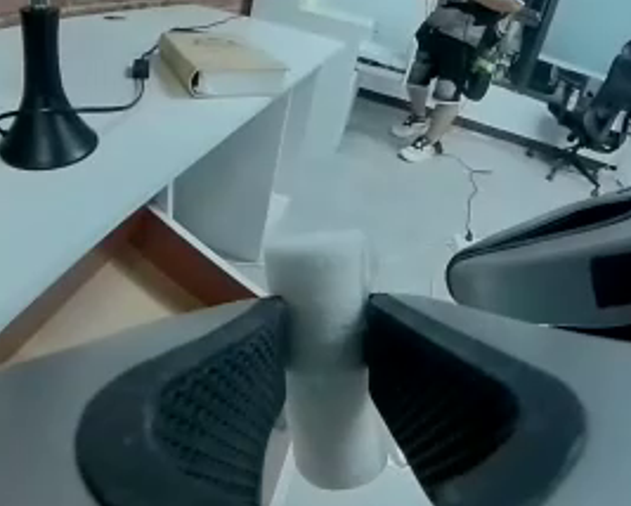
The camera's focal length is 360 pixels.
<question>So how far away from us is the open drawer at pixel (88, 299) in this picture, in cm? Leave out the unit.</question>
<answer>44.8</answer>
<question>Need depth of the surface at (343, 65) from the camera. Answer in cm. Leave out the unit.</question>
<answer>153.7</answer>
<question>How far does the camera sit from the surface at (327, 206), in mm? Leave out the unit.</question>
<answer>1587</answer>
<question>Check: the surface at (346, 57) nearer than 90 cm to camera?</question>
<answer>No</answer>
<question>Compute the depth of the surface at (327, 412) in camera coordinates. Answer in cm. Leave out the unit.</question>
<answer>13.0</answer>
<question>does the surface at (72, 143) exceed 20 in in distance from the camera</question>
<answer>No</answer>
